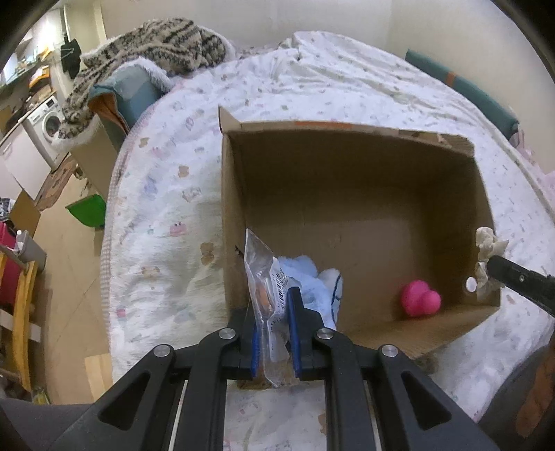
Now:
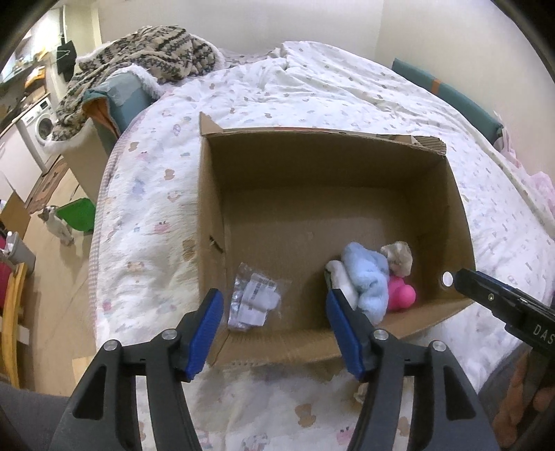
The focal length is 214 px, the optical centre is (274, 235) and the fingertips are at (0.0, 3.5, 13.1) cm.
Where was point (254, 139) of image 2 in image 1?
[275, 136]
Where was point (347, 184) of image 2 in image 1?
[372, 185]
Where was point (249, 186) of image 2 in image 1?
[271, 186]
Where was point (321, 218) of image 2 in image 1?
[346, 220]
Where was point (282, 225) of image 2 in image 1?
[307, 228]
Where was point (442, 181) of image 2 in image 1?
[470, 183]
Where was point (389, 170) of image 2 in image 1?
[417, 172]
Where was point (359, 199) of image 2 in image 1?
[384, 200]
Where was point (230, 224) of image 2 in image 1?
[252, 226]
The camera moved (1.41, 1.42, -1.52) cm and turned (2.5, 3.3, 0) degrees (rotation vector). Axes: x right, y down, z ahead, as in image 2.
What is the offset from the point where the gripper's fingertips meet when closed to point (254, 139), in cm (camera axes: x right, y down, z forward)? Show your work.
In image 1: (275, 136)
Lens distortion: too large to triangulate
Estimated depth ≈ 17.3 cm
Right of the camera ≈ -1.8 cm
Down from the camera ≈ -8.4 cm
From the fingertips = (right, down, depth) − fingertips = (-1.8, -8.4, 17.3) − (0.0, 3.5, 13.1) = (-1.8, -11.9, 4.2) cm
Between the fingers? no
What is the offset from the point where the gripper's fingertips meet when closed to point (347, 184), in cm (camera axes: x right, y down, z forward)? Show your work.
In image 1: (372, 185)
Lens distortion: too large to triangulate
Estimated depth ≈ 27.0 cm
Right of the camera ≈ 9.8 cm
Down from the camera ≈ -6.9 cm
From the fingertips = (right, down, depth) − fingertips = (9.8, -6.9, 27.0) − (0.0, 3.5, 13.1) = (9.8, -10.4, 13.9) cm
Between the fingers? no
